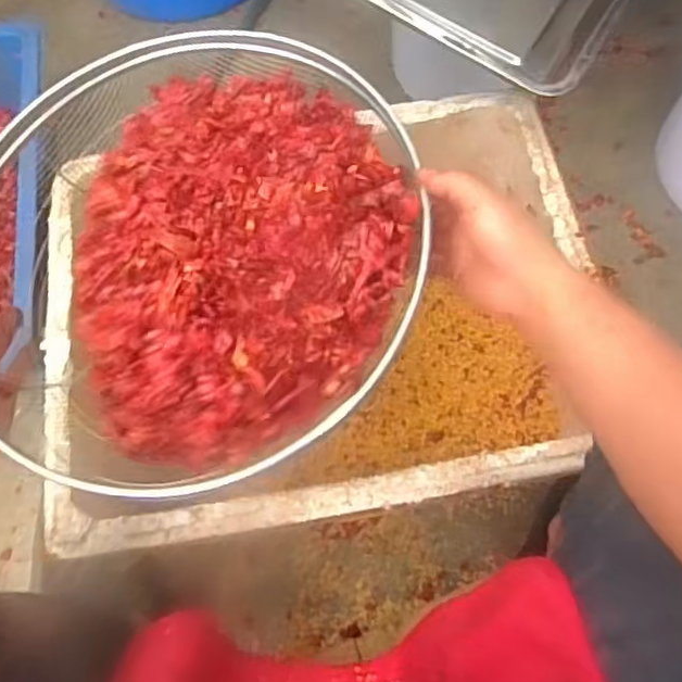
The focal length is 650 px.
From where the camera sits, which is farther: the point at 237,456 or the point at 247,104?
the point at 247,104

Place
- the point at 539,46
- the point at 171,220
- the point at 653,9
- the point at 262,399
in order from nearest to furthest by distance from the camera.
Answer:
the point at 262,399
the point at 171,220
the point at 539,46
the point at 653,9

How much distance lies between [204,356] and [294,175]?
162mm

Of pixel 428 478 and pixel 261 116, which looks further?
pixel 428 478

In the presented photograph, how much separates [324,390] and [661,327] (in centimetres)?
71.8

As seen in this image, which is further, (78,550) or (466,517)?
(466,517)

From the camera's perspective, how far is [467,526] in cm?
92.4

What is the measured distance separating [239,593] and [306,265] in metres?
0.570

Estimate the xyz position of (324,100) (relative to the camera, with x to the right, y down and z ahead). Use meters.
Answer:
(-0.015, -0.214, 0.542)

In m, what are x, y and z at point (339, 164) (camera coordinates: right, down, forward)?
(-0.002, -0.147, 0.513)

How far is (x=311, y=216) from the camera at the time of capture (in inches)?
19.58

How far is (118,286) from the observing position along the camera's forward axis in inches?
20.91

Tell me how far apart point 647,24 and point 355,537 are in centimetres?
103.9

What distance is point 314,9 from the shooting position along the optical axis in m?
1.057

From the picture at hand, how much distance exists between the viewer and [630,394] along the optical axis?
389 millimetres

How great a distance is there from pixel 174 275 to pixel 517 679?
1.224ft

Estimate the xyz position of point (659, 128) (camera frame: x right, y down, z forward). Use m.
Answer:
(0.517, -0.348, 1.010)

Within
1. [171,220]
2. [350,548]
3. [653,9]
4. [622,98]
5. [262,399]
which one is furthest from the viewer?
[653,9]

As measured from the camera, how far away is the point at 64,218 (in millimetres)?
731

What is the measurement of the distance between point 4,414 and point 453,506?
60.3 cm

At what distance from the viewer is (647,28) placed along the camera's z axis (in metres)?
1.138

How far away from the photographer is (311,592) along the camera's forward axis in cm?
90.9

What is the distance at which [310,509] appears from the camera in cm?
66.3
